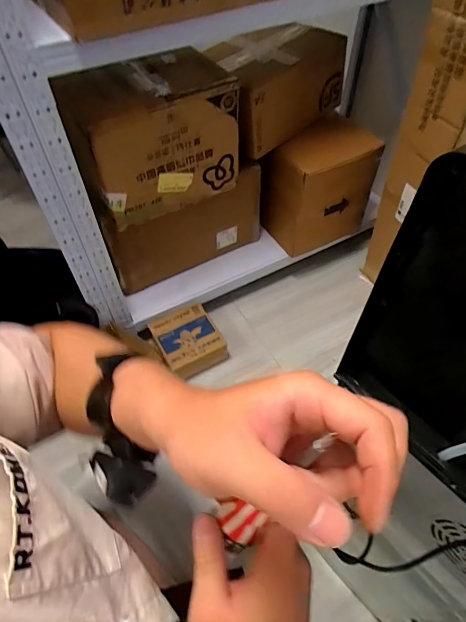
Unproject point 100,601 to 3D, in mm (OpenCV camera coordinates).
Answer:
(-91, 201, 282)

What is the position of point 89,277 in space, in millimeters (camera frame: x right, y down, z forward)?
(-391, -94, 1111)

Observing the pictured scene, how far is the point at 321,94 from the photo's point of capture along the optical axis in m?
1.204

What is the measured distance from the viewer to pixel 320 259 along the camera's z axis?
5.145ft

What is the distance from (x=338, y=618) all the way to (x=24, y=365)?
40.42 inches

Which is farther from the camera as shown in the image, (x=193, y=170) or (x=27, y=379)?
(x=193, y=170)

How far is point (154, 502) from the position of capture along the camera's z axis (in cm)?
52.9

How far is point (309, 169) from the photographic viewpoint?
1221 mm

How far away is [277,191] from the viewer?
4.284 feet

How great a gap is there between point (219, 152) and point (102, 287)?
0.495 m

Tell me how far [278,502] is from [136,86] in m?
1.143

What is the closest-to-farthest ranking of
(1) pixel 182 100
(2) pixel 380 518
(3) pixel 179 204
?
(2) pixel 380 518 → (1) pixel 182 100 → (3) pixel 179 204

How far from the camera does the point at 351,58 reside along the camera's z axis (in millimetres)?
1495

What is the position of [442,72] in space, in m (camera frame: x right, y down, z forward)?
(0.499, -0.568, 0.955)

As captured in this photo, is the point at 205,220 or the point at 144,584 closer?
the point at 144,584

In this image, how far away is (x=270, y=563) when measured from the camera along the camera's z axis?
0.870 feet

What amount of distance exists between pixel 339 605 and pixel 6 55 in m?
1.348

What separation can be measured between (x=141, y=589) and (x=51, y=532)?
0.106m

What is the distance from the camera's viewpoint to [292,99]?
3.765ft

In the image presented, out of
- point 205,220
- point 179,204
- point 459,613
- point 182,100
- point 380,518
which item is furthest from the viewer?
point 205,220

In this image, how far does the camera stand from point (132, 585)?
0.321 metres

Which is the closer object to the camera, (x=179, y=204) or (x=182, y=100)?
(x=182, y=100)

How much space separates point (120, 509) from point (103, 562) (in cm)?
18.9
